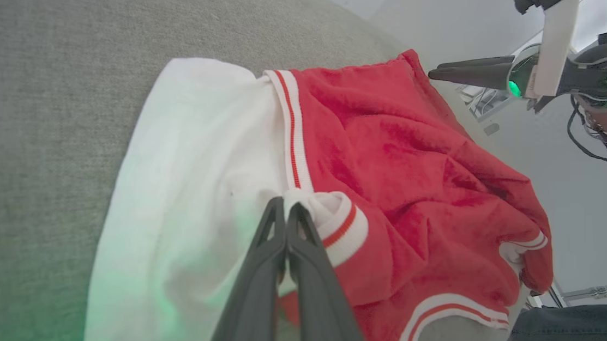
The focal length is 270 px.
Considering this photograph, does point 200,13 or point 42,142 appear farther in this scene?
point 200,13

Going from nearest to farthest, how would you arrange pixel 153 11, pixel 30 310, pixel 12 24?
pixel 30 310 → pixel 12 24 → pixel 153 11

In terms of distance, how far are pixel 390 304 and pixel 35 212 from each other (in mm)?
154

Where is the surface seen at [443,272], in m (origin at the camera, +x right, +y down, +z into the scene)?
(0.086, 0.063, 0.170)

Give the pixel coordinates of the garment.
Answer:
(406, 152)

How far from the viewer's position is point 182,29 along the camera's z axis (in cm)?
13.8

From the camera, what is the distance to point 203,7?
0.513ft

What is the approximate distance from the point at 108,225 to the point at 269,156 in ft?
0.222

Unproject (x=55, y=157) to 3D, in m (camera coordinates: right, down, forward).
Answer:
(-0.081, -0.004, 0.081)

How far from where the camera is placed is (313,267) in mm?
71

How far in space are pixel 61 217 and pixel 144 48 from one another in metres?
0.083

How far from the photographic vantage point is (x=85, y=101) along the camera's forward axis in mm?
94

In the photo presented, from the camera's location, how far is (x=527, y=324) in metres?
0.886

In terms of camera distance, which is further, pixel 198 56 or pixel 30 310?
pixel 198 56

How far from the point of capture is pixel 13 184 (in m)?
0.072

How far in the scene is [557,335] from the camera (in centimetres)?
80.9

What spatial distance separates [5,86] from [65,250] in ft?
0.201

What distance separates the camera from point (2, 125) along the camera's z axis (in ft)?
0.249
